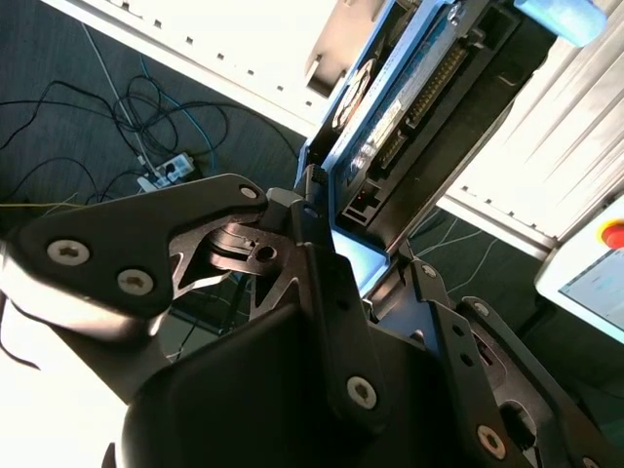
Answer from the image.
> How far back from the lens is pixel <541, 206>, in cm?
52.9 cm or so.
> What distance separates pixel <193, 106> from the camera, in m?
That's 1.325 m.
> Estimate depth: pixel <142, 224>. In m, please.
It's roughly 0.080 m from the lens.
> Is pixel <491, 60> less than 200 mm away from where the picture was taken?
Yes.
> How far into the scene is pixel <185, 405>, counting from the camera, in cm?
Its depth is about 5.7 cm.
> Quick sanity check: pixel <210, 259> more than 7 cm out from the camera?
Yes.
